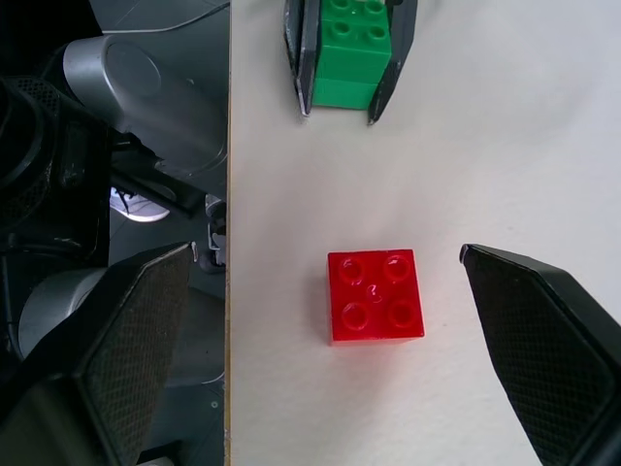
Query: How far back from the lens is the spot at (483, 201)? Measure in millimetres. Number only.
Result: 182
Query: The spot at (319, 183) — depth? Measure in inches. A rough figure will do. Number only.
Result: 7
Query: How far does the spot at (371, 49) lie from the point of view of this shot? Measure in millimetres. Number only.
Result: 160
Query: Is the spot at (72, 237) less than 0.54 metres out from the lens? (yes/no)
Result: Yes
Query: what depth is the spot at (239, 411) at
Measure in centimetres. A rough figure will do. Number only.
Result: 15
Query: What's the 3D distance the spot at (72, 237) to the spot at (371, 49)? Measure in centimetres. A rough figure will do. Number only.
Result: 25
